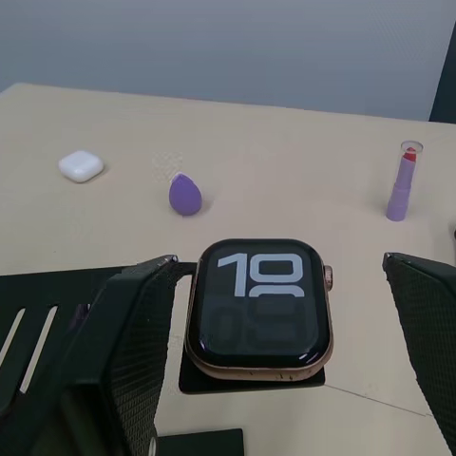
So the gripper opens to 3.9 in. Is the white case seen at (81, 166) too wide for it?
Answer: No.
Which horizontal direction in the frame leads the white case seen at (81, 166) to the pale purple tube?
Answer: right
